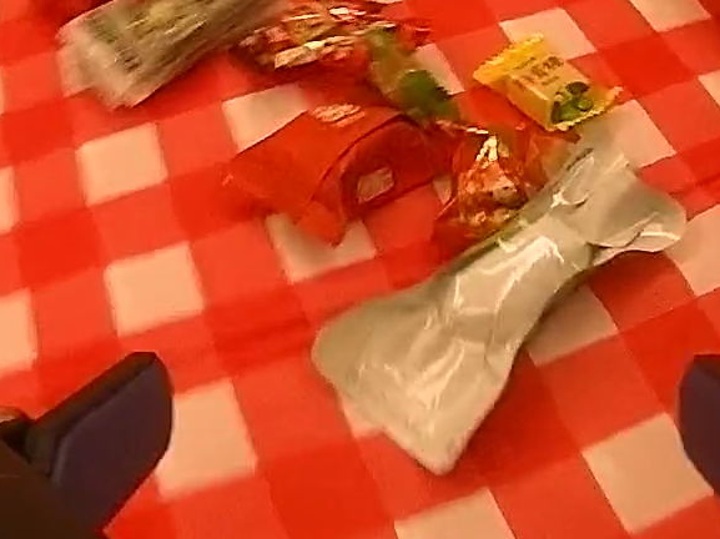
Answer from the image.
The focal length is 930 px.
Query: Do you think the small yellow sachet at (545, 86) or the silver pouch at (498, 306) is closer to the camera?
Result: The silver pouch
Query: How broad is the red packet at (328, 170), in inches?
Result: Roughly 1.4 in
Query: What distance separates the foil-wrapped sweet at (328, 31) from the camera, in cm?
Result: Roughly 33.1 cm
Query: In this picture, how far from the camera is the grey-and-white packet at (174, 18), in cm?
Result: Roughly 32.7 cm
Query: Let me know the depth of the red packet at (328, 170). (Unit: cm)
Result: Roughly 27.6 cm
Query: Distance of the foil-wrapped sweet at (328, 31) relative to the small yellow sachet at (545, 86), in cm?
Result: Roughly 8.0 cm
